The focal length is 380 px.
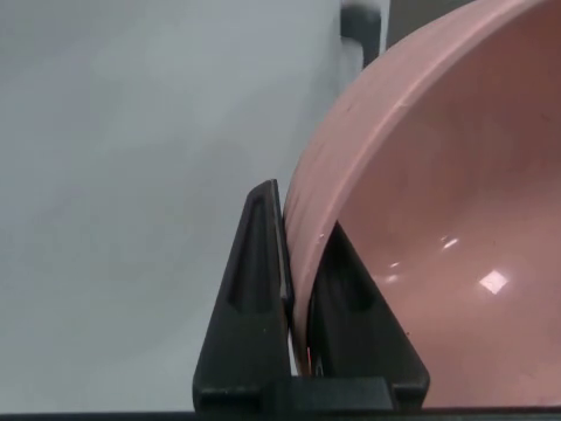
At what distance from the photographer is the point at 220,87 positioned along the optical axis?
20.5 centimetres

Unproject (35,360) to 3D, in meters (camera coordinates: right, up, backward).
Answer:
(-0.150, -0.092, -0.225)

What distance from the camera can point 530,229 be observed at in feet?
0.500

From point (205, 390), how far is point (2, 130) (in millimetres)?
148

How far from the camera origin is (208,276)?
29.0 cm

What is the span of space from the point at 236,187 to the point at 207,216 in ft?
0.090

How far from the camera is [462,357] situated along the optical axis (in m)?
0.151

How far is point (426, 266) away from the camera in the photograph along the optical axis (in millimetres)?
158

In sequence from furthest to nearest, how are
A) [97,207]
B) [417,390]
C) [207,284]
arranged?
[207,284], [97,207], [417,390]

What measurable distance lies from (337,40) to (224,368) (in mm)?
227

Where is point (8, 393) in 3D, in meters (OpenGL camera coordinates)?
(-0.168, -0.114, -0.226)

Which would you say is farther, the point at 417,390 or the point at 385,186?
the point at 385,186

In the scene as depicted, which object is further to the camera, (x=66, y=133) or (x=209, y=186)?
(x=209, y=186)

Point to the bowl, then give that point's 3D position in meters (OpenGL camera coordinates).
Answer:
(469, 200), at (0.072, 0.004, -0.151)

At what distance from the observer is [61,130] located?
0.539ft

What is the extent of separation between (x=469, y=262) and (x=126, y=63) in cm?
16.8

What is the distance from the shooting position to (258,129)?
0.241m

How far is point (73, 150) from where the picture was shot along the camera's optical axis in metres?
0.172
